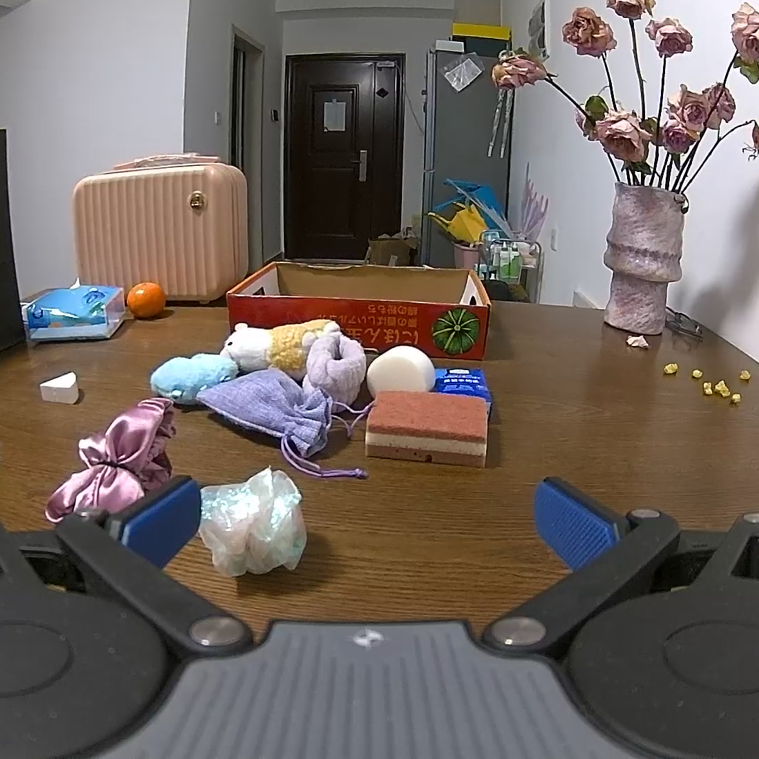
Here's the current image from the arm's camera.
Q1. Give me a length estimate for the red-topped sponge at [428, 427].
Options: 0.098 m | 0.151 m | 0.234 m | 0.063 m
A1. 0.098 m

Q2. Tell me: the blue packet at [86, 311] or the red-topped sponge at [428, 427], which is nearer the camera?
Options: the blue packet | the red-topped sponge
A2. the red-topped sponge

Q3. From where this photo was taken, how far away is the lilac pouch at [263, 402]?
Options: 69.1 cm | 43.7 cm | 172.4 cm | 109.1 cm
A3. 43.7 cm

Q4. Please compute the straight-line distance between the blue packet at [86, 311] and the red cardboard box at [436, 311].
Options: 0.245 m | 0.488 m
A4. 0.488 m

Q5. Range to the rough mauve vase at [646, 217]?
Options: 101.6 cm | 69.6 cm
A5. 69.6 cm

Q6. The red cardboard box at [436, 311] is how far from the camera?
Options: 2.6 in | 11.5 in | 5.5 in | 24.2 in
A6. 24.2 in

